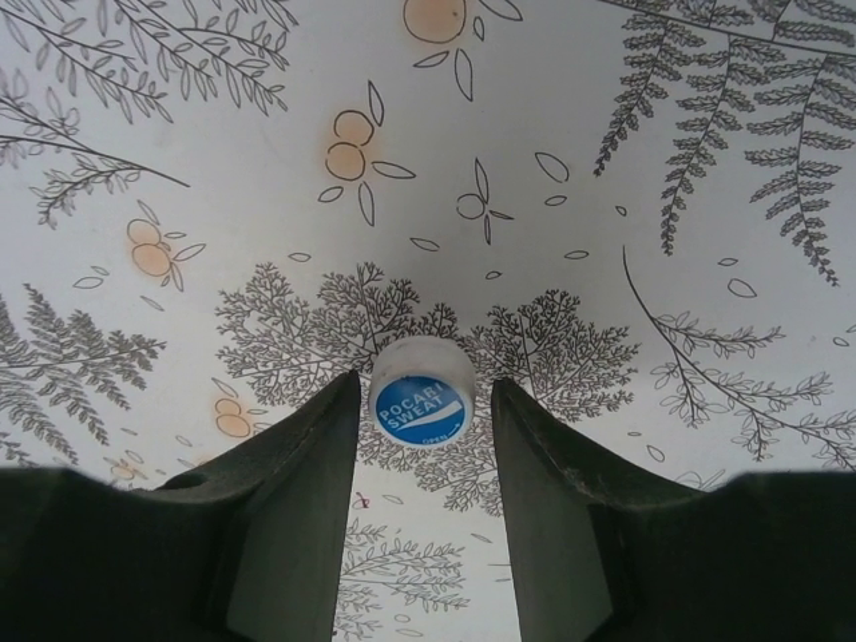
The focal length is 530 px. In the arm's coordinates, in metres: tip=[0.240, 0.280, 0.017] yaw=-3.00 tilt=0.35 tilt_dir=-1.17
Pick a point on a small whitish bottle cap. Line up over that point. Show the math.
Small whitish bottle cap: pixel (423, 377)
Going straight down, the gripper lands at: (424, 386)
Gap right in the picture ≈ 0.001 m
Gap up in the picture ≈ 0.011 m
Picture right, in the arm's axes = (cos(yaw), sin(yaw)) = (cos(-3.00), sin(-3.00)) = (-0.990, -0.141)
Picture up, in the arm's axes = (-sin(yaw), cos(yaw)) = (0.141, -0.990)
Move = gap right × picture right + gap up × picture up = 0.001 × (-0.990, -0.141) + 0.011 × (0.141, -0.990) = (0.001, -0.011) m
Goal = tip + move = (0.240, 0.280) + (0.001, -0.011) = (0.241, 0.269) m
Length of the move = √(0.001² + (-0.011)²) = 0.011 m
Lined up before moving (within 0.02 m)? 0.011 < 0.02, so yes
